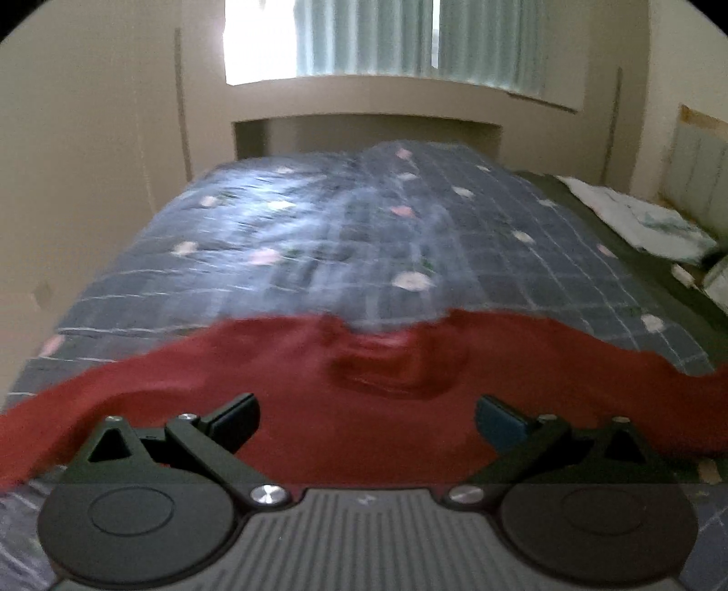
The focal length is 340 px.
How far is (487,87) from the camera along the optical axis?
52.00 inches

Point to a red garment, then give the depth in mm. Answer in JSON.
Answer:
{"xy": [318, 409], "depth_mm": 268}

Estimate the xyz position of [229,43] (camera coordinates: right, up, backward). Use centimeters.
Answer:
(-66.4, 129.7, -111.6)

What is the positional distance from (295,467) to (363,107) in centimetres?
160.9

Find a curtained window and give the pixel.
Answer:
[401,41]

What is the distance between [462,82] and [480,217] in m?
1.217

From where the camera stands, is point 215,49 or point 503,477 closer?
point 503,477

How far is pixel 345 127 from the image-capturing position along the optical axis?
1710mm

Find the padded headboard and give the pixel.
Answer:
(696, 181)

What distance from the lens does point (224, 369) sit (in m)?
0.295

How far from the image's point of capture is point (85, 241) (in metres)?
1.040

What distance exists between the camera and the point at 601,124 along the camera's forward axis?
1367 mm

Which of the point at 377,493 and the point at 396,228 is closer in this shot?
the point at 377,493

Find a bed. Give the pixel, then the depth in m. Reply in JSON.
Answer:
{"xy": [136, 291], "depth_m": 0.412}

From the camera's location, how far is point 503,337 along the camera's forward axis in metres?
0.328

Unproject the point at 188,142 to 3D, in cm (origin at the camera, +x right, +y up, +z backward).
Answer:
(-92.9, 88.9, -139.3)

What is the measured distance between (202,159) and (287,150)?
1.937 ft

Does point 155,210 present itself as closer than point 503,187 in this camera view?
No

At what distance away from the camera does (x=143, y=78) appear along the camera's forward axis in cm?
111.6

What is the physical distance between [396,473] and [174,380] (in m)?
0.215

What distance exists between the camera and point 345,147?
179.0 cm

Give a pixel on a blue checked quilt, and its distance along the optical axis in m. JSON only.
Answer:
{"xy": [355, 227], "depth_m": 0.578}
